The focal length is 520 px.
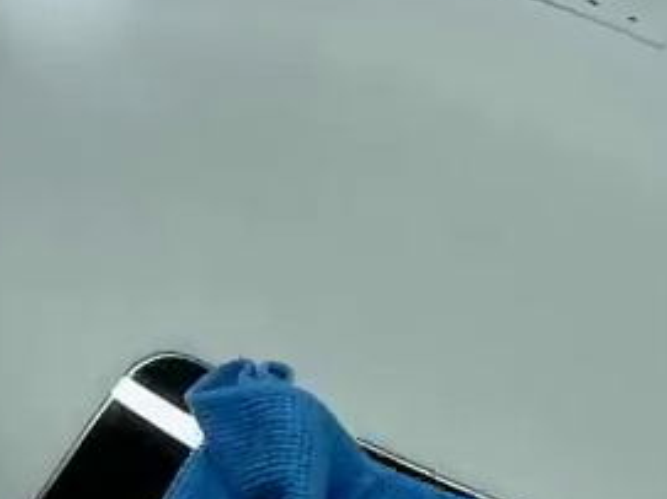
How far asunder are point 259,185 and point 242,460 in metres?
0.13

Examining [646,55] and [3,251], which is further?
[646,55]

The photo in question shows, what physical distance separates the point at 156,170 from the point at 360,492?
173 mm

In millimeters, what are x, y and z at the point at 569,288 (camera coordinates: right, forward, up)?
(91, 184, -13)

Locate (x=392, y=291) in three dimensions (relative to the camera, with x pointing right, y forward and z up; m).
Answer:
(0.021, 0.182, -0.014)

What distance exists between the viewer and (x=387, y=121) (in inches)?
9.68

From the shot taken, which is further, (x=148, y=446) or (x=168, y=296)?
(x=168, y=296)

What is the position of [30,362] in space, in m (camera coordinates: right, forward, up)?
(-0.108, 0.160, -0.039)

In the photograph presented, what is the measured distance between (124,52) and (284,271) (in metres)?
0.21

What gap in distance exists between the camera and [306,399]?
11.2 centimetres

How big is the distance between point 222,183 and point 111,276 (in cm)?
6.2

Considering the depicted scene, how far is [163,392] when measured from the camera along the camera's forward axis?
5.93 inches

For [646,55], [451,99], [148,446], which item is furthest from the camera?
[646,55]

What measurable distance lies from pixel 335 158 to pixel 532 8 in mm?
252

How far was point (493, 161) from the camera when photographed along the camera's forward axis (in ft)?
0.75

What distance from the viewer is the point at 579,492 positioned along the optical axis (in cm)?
13.4

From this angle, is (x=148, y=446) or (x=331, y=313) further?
(x=331, y=313)

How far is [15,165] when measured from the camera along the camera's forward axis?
232mm

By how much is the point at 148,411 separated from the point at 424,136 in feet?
0.56

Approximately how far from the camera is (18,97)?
27.8cm

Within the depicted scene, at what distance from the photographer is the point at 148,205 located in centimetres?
21.0

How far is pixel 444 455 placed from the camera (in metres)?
0.14

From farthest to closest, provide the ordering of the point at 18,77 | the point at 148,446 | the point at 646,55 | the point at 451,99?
the point at 646,55, the point at 18,77, the point at 451,99, the point at 148,446
